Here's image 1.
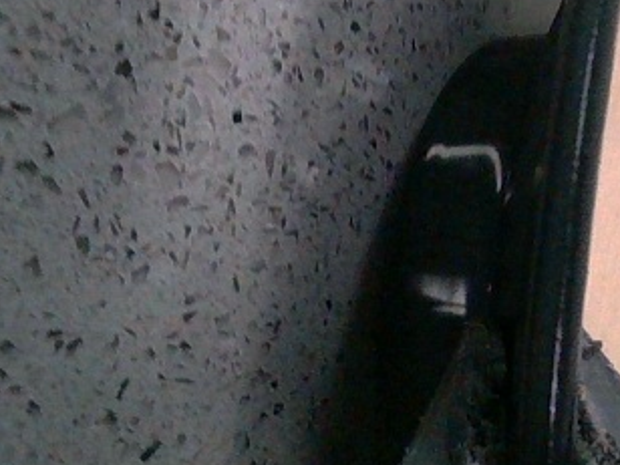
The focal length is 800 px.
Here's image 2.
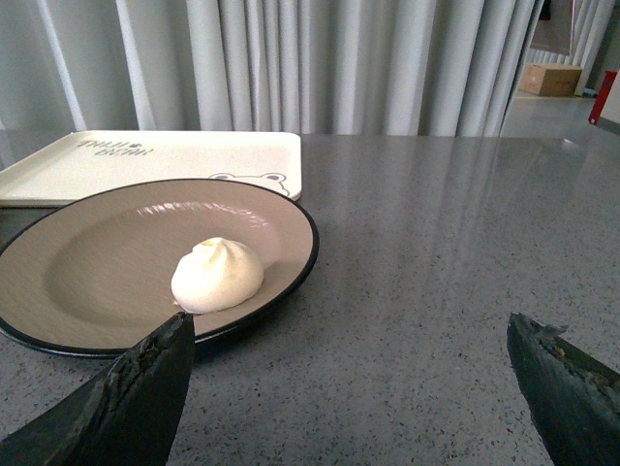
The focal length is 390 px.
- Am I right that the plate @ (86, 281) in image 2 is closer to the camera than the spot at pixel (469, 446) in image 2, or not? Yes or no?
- No
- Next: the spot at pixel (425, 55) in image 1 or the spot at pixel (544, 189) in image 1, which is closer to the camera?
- The spot at pixel (544, 189) in image 1
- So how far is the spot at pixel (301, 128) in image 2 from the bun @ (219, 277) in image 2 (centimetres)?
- Approx. 54.6 cm
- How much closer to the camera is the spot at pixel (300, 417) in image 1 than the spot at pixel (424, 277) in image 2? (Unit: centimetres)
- 19.7 cm
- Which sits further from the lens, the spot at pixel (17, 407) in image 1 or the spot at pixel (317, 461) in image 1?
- The spot at pixel (317, 461) in image 1
